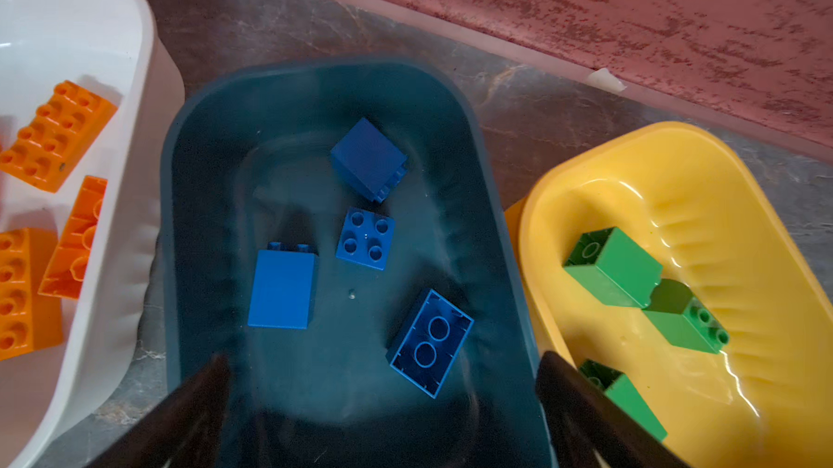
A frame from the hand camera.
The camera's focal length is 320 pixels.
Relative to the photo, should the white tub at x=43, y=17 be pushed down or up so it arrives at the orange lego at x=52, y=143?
Down.

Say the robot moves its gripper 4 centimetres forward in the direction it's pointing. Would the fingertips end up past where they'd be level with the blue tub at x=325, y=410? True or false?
False.

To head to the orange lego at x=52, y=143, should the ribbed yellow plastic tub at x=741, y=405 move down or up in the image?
Up.

